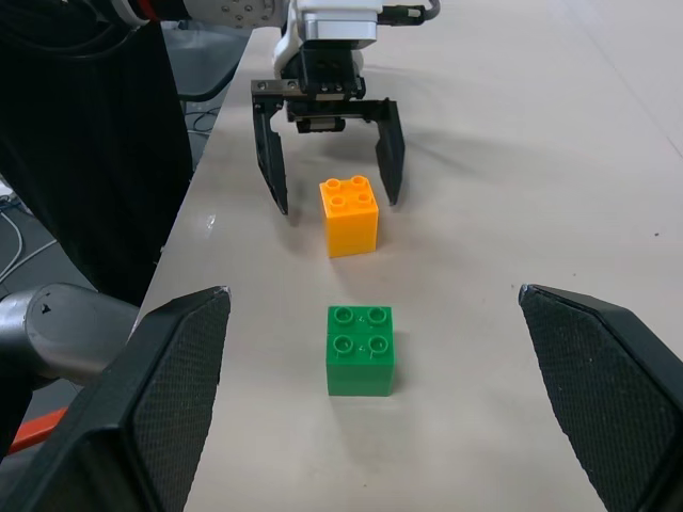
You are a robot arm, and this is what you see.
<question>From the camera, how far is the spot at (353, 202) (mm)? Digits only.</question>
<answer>238</answer>
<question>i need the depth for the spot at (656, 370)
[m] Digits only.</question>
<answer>0.063</answer>
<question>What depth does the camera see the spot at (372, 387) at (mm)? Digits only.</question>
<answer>194</answer>
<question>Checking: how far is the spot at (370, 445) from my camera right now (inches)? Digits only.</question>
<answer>7.4</answer>
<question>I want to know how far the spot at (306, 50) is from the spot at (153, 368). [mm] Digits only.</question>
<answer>235</answer>
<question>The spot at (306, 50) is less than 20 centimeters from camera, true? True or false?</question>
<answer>False</answer>
